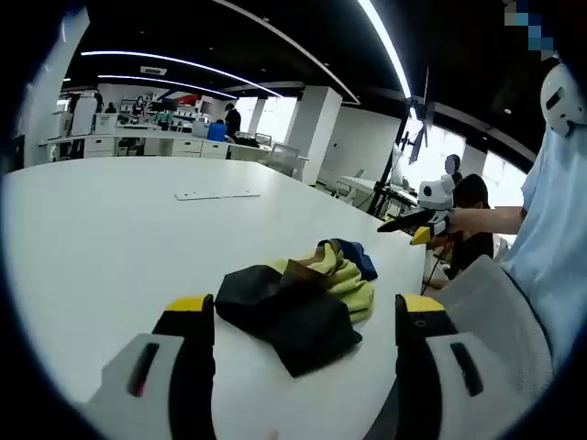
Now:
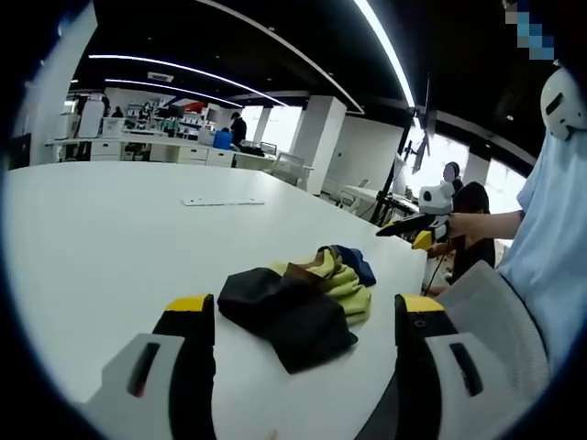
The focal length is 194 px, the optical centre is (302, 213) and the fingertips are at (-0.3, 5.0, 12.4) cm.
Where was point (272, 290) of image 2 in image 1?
[272, 290]
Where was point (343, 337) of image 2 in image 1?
[347, 336]
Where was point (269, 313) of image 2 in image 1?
[269, 314]
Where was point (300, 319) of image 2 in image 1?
[302, 318]
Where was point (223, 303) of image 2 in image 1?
[220, 305]
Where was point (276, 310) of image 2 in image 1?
[276, 310]
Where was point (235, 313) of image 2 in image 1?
[233, 316]
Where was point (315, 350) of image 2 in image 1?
[318, 351]
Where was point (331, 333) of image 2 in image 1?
[334, 332]
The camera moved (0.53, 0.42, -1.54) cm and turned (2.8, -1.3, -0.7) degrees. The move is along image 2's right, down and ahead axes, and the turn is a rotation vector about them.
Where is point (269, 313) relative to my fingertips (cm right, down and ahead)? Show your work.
Match in image 1: (269, 314)
Lens distortion: large, but it mostly cancels out here
Without the rotation = (269, 314) rotated by (-2.8, 1.3, 0.7) degrees = (271, 326)
Disparity in y = 326 - 313 = 13 px
Pixels from centre = 326 - 213 = 113 px
Depth = (focal length * move down - pixels from centre * move ahead) / disparity = (194 * 0.42 - 113 * (-1.54)) / 13 = (81.48 - (-174.02)) / 13 = 255.5 / 13 = 19.7 cm
Right of the camera: about -3.8 cm
Down from the camera: about 11.3 cm
Offset = (right, down, depth) - fingertips = (-3.8, 11.3, 19.7) - (-0.3, 5.0, 12.4) = (-3.5, 6.3, 7.3) cm
If I closed now, would that point be between the fingertips? no
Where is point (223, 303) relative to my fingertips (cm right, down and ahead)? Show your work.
Match in image 1: (220, 305)
Lens distortion: large, but it mostly cancels out here
Without the rotation = (220, 305) rotated by (-2.8, 1.3, 0.7) degrees = (222, 315)
Disparity in y = 315 - 303 = 12 px
Pixels from centre = 315 - 213 = 102 px
Depth = (focal length * move down - pixels from centre * move ahead) / disparity = (194 * 0.42 - 102 * (-1.54)) / 12 = (81.48 - (-157.08)) / 12 = 238.56 / 12 = 19.9 cm
Right of the camera: about -9.4 cm
Down from the camera: about 10.8 cm
Offset = (right, down, depth) - fingertips = (-9.4, 10.8, 19.9) - (-0.3, 5.0, 12.4) = (-9.1, 5.8, 7.5) cm
If I closed now, would that point be between the fingertips? no
